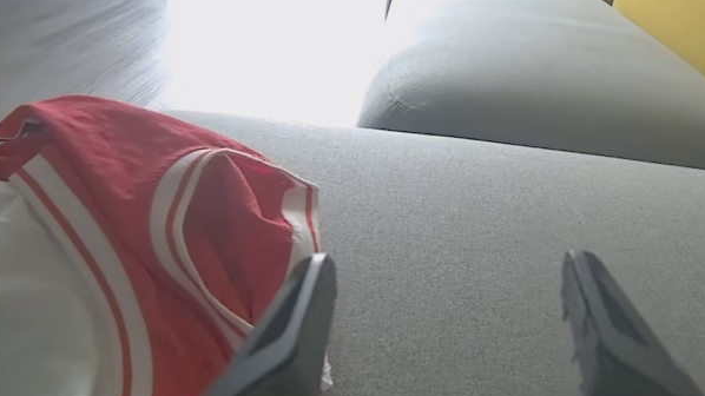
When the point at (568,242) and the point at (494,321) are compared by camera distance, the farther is the point at (568,242).
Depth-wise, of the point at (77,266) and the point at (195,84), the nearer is the point at (77,266).
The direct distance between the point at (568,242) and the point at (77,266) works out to 268 millimeters.
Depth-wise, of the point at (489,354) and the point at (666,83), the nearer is the point at (489,354).
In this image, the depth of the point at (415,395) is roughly 256 millimeters.
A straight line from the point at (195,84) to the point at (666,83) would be 1195 millimeters long.
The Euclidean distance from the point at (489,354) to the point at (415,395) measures 44 millimeters.
